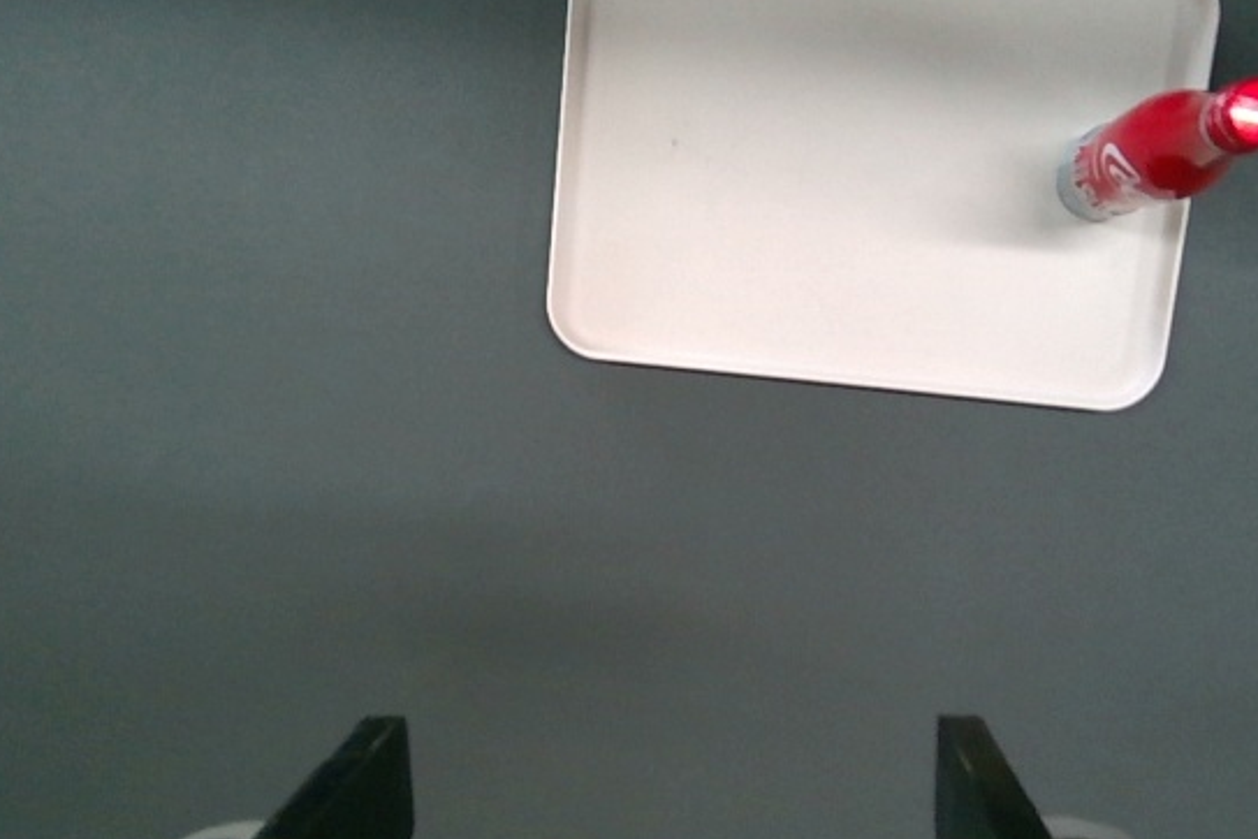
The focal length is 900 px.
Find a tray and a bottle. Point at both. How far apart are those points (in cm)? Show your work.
Tray: pixel (818, 121), depth ~ 53.5 cm
Bottle: pixel (1175, 144), depth ~ 39.3 cm
Offset across the image ~ 15.4 cm
Depth offset = 53.5 - 39.3 = 14.2 cm
Distance = sqrt(offset across the image**2 + depth offset**2) = sqrt(15.4**2 + 14.2**2) = 20.9 cm
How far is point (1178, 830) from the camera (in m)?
0.588
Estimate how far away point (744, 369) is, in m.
0.557
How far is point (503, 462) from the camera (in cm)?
57.2
